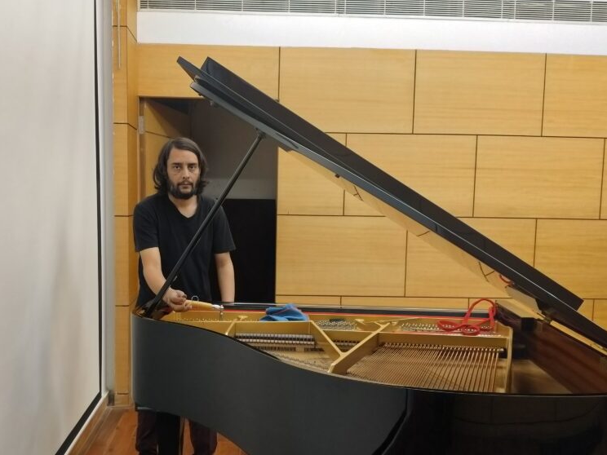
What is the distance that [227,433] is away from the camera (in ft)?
4.87

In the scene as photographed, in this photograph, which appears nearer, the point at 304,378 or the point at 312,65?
the point at 304,378

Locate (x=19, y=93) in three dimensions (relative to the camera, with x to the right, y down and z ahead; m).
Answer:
(-0.99, -0.47, 1.84)

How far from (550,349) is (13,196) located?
1.80 m

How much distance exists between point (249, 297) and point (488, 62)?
2.06 meters

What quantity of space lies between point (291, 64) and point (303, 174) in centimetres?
66

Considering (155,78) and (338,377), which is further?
(155,78)

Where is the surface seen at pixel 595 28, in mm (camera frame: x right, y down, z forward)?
(1795, -1228, 3593)

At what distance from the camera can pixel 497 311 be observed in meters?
2.10

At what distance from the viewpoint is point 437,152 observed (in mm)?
3408

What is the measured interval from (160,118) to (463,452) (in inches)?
117

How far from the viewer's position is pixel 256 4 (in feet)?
11.0

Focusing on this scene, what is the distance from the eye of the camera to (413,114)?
339 cm

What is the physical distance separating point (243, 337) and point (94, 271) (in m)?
1.35

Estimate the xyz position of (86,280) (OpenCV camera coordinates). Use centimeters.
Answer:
(-112, 27, 269)

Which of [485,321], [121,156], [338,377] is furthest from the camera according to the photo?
[121,156]

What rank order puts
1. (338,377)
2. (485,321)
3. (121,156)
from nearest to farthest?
(338,377)
(485,321)
(121,156)

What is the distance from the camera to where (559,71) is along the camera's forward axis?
3463mm

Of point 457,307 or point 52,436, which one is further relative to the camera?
point 457,307

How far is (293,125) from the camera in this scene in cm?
144

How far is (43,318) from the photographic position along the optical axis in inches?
81.3

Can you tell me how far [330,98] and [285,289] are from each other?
1195 millimetres

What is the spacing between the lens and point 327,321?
210 cm
